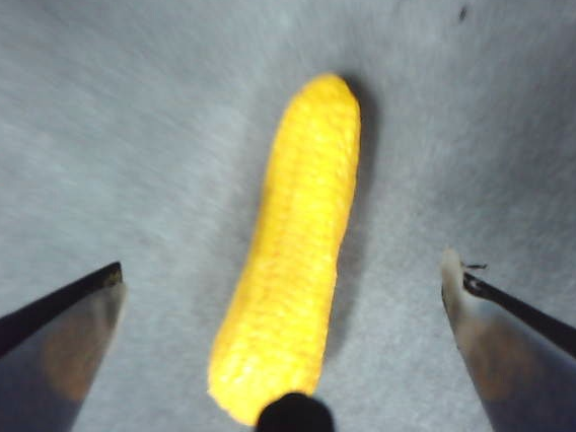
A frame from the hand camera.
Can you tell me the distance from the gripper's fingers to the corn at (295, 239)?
It measures 0.03 m.
